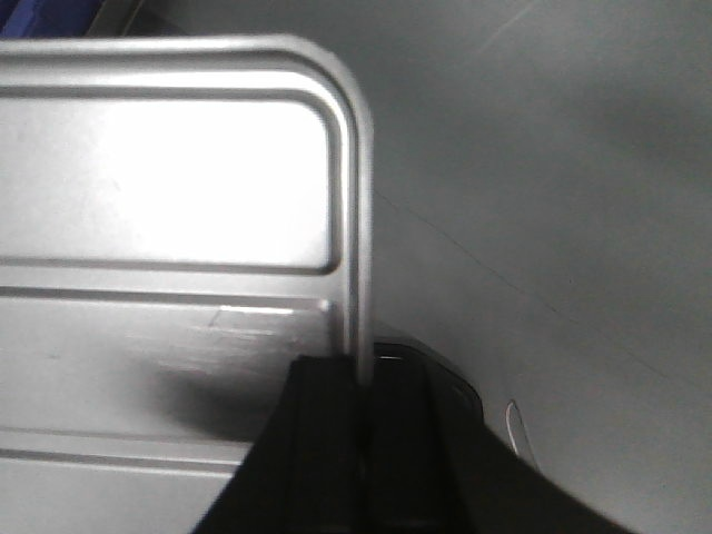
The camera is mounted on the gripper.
- distance from the surface at 590,458 to the surface at 91,183: 102cm
- the surface at 391,424 depth estimate: 9cm
- farther of the surface at 23,505 and the surface at 422,384: The surface at 23,505
- the surface at 325,282 distance to camera: 11cm
- farther from lens, the surface at 590,458 or the surface at 91,183: The surface at 590,458
- distance camera to the surface at 649,226: 96cm
- Euclidean distance the surface at 649,226 to the surface at 23,505: 101cm
- spatial distance the surface at 325,282 to the surface at 391,424: 3cm
